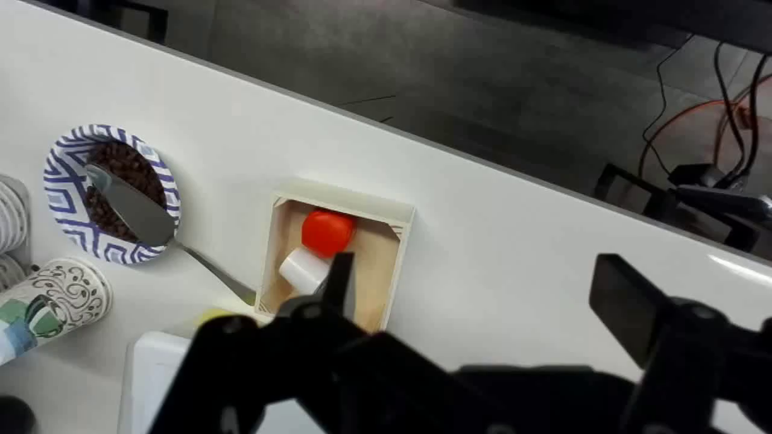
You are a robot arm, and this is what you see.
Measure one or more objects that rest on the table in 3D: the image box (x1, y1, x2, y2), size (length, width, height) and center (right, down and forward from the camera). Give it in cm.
1. patterned paper bowl: [43, 124, 181, 265], [15.5, 14.7, 3.9], [-29.4, -2.7, 49.4] cm

